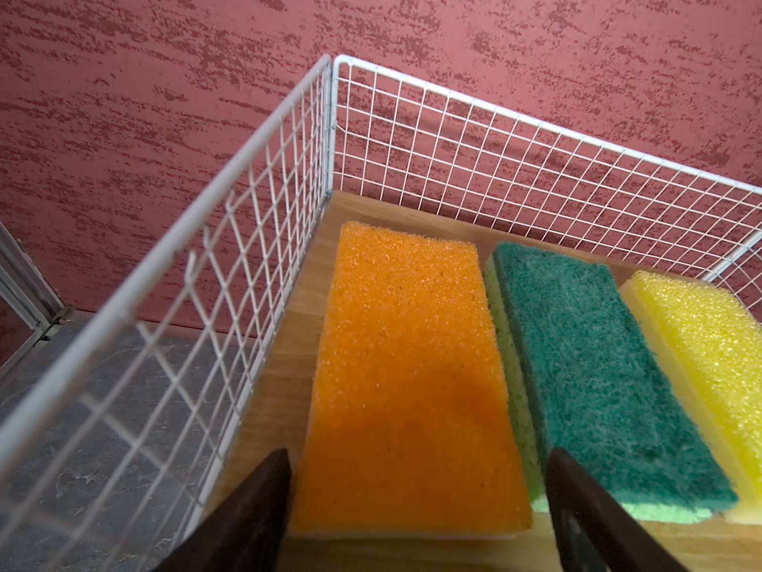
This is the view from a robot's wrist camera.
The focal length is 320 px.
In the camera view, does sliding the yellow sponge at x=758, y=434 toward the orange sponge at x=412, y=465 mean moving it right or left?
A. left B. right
A
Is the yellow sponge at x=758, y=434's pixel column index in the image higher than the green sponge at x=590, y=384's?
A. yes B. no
A
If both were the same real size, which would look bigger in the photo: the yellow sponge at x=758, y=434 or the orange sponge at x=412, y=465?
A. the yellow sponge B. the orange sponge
B
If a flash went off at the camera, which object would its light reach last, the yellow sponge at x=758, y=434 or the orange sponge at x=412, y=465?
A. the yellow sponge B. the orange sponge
A
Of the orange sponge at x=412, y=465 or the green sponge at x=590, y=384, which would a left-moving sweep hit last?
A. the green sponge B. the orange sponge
B
